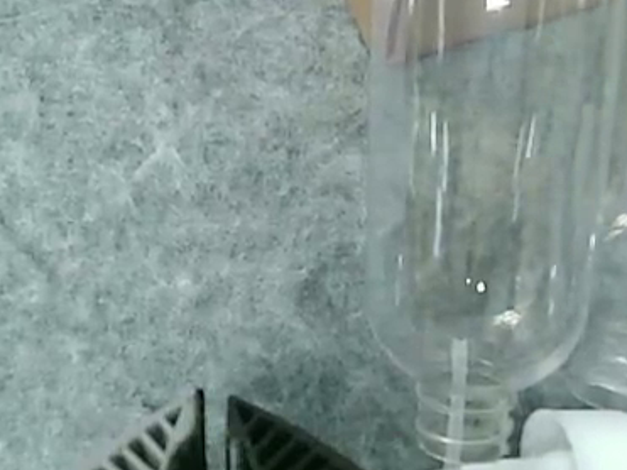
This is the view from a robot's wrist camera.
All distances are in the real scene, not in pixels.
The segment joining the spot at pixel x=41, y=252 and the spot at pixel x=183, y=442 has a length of 7 centimeters.
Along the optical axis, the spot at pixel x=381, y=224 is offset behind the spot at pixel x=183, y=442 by 5 centimeters.
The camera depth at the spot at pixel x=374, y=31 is 17 centimeters.
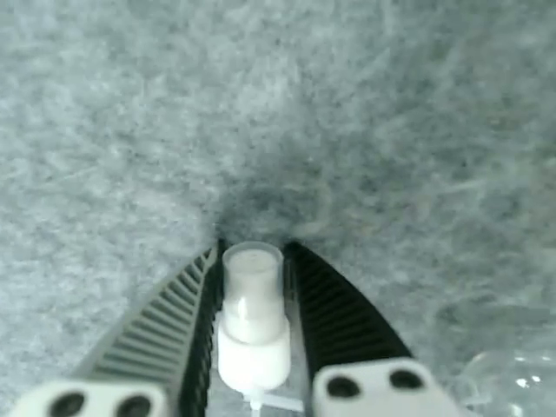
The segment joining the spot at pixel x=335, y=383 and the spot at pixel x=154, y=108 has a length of 7 centimeters.
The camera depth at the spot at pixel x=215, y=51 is 9 centimeters.
